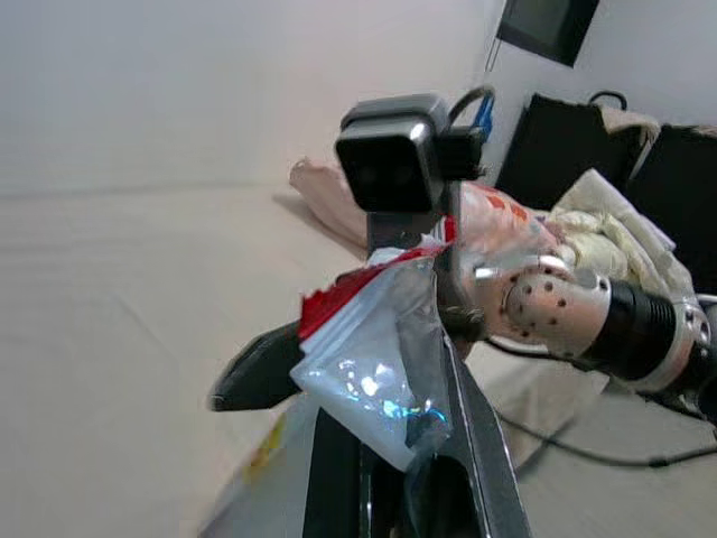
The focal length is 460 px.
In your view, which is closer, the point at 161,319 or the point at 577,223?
the point at 161,319

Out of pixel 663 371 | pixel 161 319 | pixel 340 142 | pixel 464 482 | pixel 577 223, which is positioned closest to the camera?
pixel 464 482

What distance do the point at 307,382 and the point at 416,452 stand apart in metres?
0.019

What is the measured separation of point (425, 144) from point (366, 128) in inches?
0.99

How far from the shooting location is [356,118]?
195 millimetres

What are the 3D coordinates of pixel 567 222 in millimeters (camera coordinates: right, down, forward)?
(542, -122, 1194)

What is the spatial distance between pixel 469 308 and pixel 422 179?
0.332 feet

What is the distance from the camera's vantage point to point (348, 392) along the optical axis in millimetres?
68

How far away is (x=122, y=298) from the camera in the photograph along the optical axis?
26.55 inches

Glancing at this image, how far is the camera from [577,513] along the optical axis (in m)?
0.939

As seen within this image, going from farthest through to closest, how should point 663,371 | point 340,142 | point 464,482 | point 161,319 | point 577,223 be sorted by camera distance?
point 577,223 → point 161,319 → point 663,371 → point 340,142 → point 464,482

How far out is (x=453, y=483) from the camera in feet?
0.210

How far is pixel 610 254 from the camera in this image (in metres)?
1.138

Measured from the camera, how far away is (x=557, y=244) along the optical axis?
1077mm

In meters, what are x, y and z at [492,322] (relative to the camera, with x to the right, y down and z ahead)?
(0.082, 0.033, 0.284)

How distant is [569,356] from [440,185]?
0.523ft

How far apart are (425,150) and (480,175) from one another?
30mm

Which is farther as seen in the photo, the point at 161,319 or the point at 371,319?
the point at 161,319

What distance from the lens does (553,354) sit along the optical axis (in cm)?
30.0

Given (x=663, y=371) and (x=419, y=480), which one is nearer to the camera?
(x=419, y=480)

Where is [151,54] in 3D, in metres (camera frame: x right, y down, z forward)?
(-0.401, -0.411, 0.868)

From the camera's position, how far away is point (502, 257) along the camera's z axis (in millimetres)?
284

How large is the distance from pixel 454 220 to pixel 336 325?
0.500 ft
